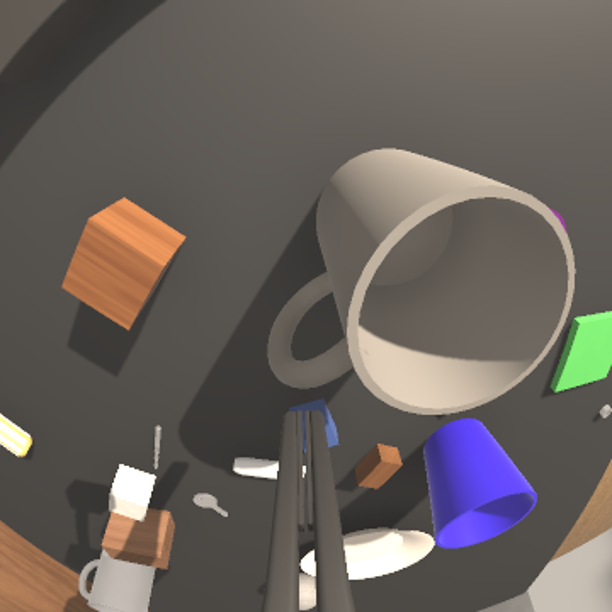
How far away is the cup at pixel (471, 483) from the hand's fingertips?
6.4 inches

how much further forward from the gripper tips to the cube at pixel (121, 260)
2.0 inches

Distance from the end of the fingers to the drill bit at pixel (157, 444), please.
7.5 inches

